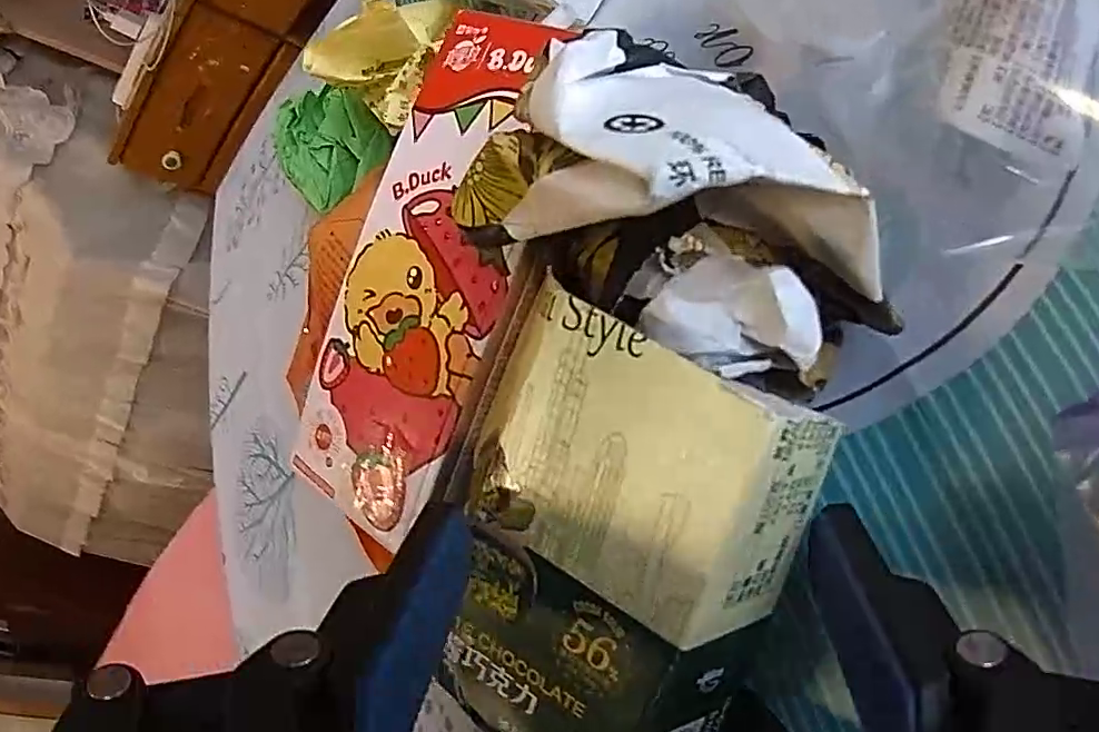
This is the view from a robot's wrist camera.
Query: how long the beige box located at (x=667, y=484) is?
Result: 6cm or so.
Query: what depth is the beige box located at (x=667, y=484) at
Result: About 10cm from the camera.
